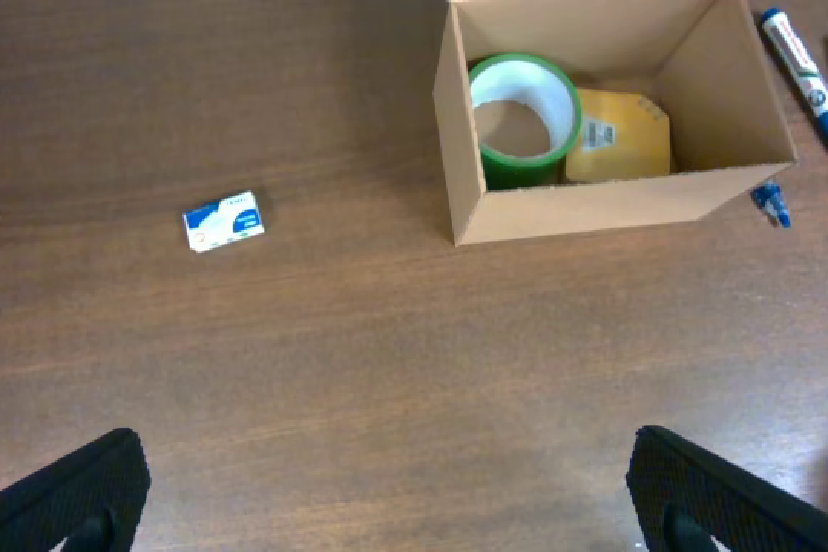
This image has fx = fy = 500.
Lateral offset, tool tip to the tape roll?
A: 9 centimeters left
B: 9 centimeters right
B: 9 centimeters right

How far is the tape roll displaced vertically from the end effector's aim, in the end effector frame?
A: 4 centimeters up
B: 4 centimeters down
A: 4 centimeters up

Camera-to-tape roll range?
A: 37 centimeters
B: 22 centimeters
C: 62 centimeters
A: 37 centimeters

